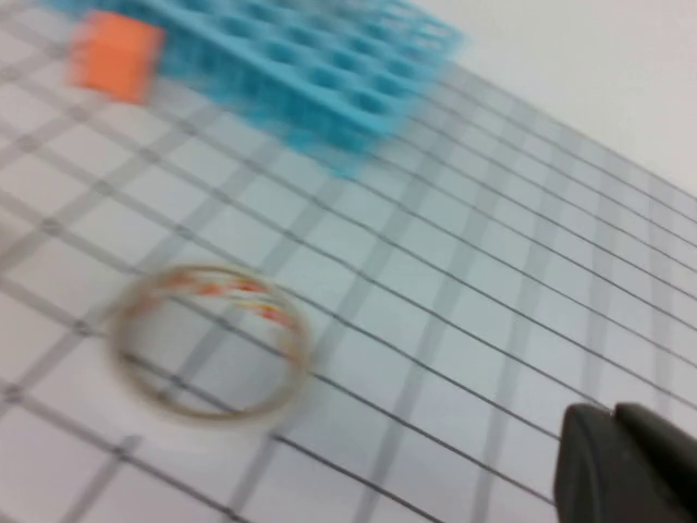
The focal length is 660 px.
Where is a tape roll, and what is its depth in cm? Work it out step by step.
Position in the image: (178, 425)
Endpoints: (113, 321), (298, 394)
Apparent size = sqrt((298 - 113)^2 + (394 - 321)^2) = 199 px
Real size ≈ 8.2 cm
Depth = focal length * real size / apparent size = 660 * 8.2 / 199 = 27.2 cm
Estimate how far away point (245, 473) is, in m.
0.265
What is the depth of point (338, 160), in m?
0.434
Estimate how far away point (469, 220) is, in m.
0.446
